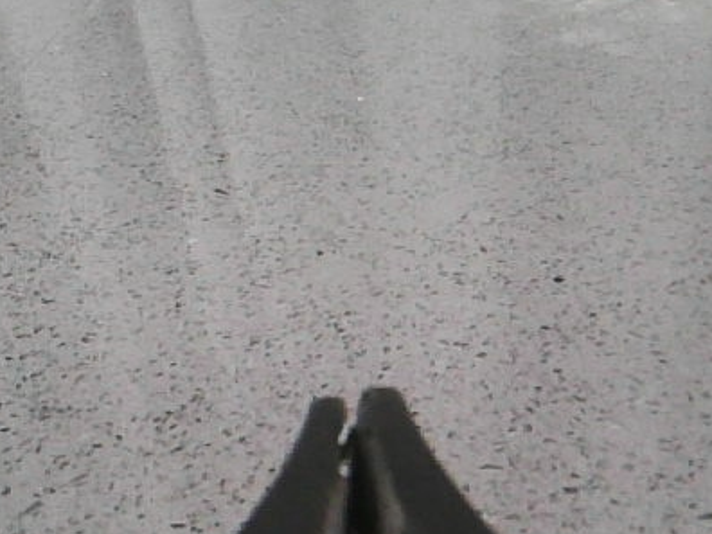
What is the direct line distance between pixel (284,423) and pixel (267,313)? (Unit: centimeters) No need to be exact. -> 5
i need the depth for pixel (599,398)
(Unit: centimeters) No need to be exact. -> 22
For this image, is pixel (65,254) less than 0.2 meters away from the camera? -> Nope
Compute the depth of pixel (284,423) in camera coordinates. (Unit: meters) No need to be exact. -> 0.22
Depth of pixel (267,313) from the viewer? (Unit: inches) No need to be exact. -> 10
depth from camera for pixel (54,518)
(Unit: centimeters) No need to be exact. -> 20
